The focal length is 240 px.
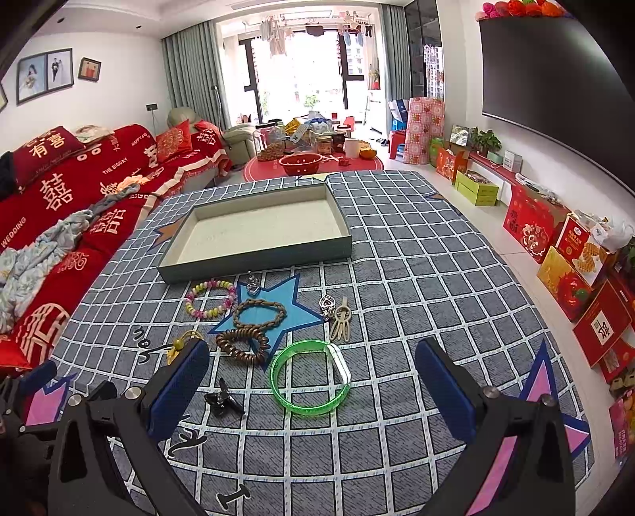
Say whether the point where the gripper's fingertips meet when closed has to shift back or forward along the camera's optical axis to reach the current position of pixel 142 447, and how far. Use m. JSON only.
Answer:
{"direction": "back", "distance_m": 0.091}

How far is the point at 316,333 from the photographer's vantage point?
0.253 meters

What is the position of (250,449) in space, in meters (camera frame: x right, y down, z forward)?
(-0.051, 0.150, 0.160)

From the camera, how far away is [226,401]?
18.5 centimetres

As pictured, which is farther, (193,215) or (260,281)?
(193,215)

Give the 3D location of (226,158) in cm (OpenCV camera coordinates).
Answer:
(-87.5, -117.6, 224.1)

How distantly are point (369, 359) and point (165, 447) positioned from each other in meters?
0.221

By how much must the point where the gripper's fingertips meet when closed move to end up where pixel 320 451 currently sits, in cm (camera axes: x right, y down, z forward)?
(0.7, 10.9, 2.9)

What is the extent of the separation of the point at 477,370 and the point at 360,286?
0.563ft

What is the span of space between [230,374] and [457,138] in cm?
285.8

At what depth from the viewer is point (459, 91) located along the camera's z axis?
67.78 inches

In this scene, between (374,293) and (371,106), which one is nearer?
(374,293)

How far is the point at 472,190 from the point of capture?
156.6cm

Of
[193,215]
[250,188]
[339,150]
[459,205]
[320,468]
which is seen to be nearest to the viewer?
[320,468]

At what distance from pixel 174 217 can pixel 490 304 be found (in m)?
0.657

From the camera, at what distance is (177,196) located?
2.094 ft

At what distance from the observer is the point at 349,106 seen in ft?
13.176

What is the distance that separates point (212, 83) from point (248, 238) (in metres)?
3.481

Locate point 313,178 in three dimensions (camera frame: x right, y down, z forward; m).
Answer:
(0.007, -0.241, 0.607)

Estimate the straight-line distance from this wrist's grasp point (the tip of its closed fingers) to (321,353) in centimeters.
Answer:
11.4

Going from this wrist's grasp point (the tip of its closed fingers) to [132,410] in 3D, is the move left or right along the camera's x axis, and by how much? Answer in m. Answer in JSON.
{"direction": "left", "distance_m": 0.056}

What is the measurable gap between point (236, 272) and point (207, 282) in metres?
0.045

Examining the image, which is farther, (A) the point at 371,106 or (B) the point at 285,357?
(A) the point at 371,106

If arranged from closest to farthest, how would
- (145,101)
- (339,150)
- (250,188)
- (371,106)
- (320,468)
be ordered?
(320,468), (250,188), (339,150), (145,101), (371,106)

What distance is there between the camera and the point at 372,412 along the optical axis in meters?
0.179

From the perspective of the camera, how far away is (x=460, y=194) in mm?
1741

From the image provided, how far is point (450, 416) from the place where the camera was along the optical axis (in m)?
0.064
